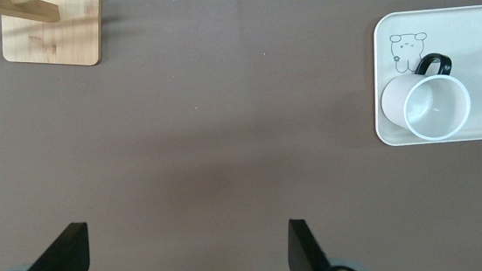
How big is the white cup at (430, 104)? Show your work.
True span ~ 10.8 cm
Opposite edges: (408, 74), (452, 135)
Apparent span = sqrt((452 - 408)**2 + (135 - 74)**2) = 75 px
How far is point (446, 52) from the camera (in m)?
0.550
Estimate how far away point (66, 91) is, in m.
0.578
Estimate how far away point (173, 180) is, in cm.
59.2
